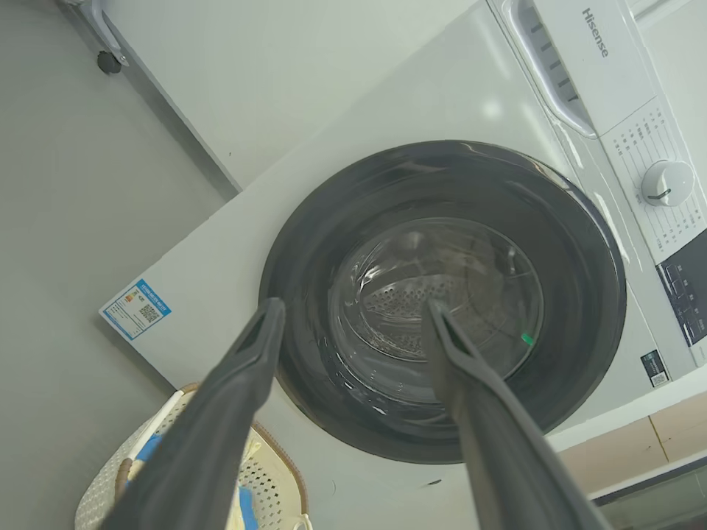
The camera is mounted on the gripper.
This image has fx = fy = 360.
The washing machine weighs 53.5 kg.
### What depth would a depth sensor at the camera report for the point at 649,258?
48 cm

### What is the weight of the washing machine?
53.5 kg

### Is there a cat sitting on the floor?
No, there is no cat in view.

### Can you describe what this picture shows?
A gripper's two dark jaws reach toward the round dark door of a white front-loading washing machine, with a basket standing beside it.

### depth of the door at 578,294
47 cm

### What is the depth value of the point at 476,146?
42 cm

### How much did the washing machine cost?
I can't tell from the photo.

### Judging from the image, how far is the control knob at 666,182 from the door at 578,294?
18 cm

